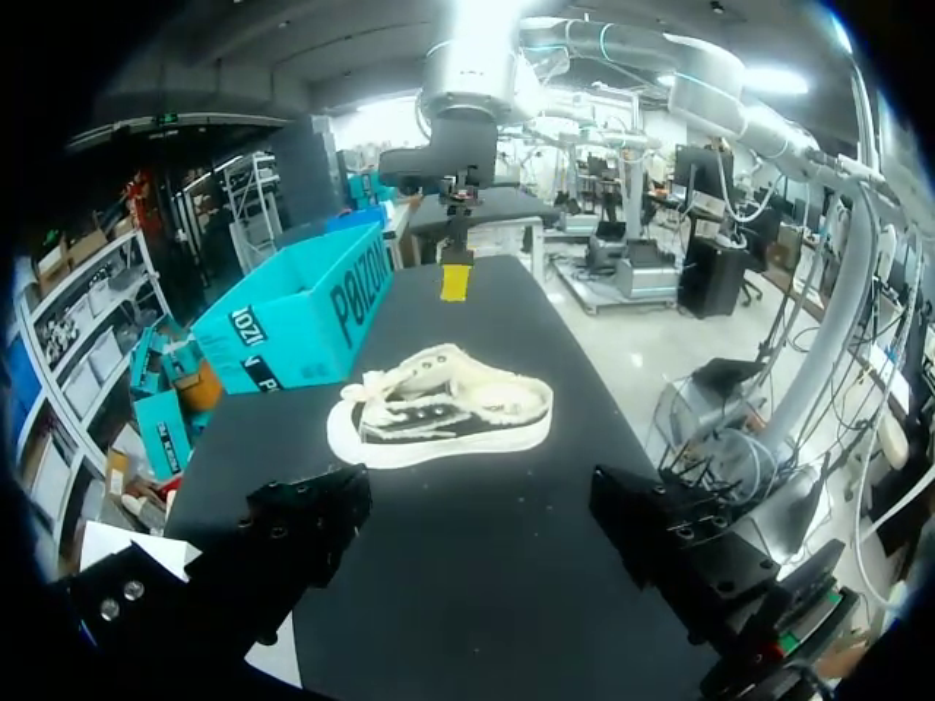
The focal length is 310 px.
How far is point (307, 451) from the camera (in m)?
0.356
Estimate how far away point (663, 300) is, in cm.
178.4
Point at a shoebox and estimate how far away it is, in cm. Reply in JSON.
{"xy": [289, 327], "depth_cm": 37.7}
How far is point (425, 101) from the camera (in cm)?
22.2
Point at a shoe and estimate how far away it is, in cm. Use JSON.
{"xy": [472, 415], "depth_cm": 30.8}
